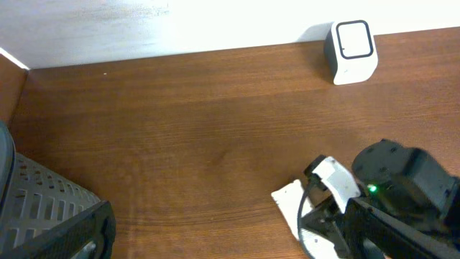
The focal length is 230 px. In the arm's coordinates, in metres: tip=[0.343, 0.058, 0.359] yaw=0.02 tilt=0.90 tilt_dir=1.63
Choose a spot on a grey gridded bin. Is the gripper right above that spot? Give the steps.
Grey gridded bin: pixel (44, 198)
Spot straight below the gripper: (239, 233)
Offset right in the image ≈ -0.235 m
Offset up in the image ≈ 0.031 m
Image right, in the arm's axes = (cos(yaw), sin(yaw)) = (cos(0.02), sin(0.02)) = (1.000, 0.020)
Image up, in the arm's axes = (-sin(yaw), cos(yaw)) = (-0.020, 1.000)
Move = offset right × image right + offset up × image up = -0.235 × (1.000, 0.020) + 0.031 × (-0.020, 1.000) = (-0.236, 0.026) m
Goal = tip + move = (0.343, 0.058) + (-0.236, 0.026) = (0.107, 0.084) m
Length of the move = √((-0.236)² + 0.026²) = 0.237 m
Lined up (within 0.02 m)? 0.237 ≥ 0.02, so no
